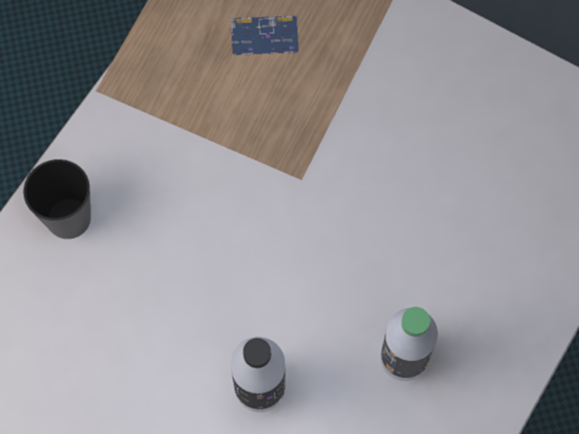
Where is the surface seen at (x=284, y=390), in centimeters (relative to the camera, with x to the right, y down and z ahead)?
(-0.6, 20.0, 152.8)

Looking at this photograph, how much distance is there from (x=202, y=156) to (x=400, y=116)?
255 mm

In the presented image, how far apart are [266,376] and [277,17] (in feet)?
1.722

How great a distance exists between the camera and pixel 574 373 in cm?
230.2

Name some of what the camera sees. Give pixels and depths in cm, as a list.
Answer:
- card (264,35): 171.5 cm
- cup (60,197): 162.1 cm

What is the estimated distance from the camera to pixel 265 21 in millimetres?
1722

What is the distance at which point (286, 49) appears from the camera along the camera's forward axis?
170.7 cm

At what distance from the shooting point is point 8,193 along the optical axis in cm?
242.4

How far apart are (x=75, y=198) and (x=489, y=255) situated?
0.510 meters

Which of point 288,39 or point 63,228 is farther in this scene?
point 288,39

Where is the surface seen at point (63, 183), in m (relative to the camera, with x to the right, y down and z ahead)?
(-0.272, -0.041, 1.595)

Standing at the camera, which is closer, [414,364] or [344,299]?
[414,364]

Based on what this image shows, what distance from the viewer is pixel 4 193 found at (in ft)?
7.951

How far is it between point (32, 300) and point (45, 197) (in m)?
0.125

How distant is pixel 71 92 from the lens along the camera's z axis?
2.498 m

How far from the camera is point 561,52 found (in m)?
2.288

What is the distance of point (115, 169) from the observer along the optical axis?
164.8cm
